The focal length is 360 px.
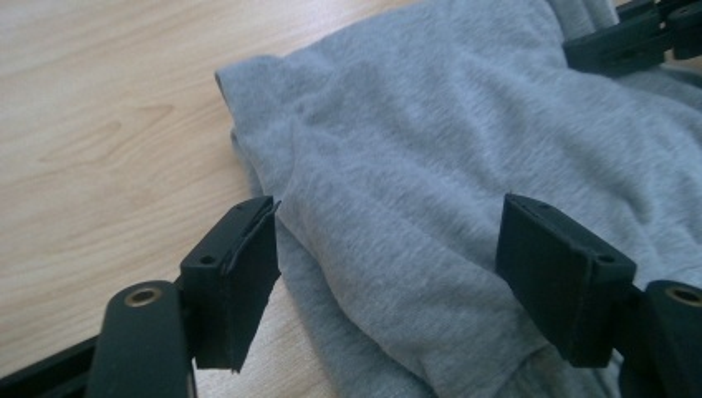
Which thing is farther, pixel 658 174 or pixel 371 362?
pixel 658 174

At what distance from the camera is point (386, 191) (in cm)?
11.3

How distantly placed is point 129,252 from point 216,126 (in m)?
0.070

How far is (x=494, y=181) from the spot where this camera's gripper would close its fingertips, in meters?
0.041

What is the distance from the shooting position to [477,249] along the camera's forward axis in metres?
0.101

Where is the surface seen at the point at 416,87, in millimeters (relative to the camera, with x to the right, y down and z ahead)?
(27, -46, 149)

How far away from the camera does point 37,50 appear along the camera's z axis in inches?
7.67

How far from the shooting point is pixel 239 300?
74mm

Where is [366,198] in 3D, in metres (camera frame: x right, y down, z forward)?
(0.005, 0.000, 0.112)

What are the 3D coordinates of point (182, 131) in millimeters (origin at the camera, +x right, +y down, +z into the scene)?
(-82, -33, 174)

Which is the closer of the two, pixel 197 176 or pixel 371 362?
pixel 371 362

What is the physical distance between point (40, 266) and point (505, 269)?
0.554 feet

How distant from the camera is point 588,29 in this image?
7.09 inches

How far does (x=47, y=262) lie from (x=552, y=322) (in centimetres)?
17.5

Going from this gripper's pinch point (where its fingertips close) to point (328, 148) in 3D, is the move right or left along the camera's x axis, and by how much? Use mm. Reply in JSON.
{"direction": "left", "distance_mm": 18}

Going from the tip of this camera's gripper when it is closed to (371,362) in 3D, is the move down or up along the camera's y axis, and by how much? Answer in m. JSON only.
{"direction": "down", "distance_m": 0.040}

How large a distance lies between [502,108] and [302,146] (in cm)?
8.3

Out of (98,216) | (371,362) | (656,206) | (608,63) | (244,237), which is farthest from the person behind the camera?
(608,63)

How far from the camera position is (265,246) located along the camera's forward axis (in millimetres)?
92

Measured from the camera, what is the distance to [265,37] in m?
0.210

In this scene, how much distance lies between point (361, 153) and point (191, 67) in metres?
0.125

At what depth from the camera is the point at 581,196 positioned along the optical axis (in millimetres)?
120

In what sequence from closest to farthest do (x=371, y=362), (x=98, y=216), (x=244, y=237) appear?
(x=244, y=237)
(x=371, y=362)
(x=98, y=216)

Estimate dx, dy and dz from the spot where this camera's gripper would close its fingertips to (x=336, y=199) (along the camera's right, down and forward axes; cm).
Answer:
(-1.5, -0.7, 0.7)

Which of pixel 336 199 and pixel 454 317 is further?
pixel 336 199

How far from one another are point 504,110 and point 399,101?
0.143ft

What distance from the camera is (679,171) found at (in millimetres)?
138
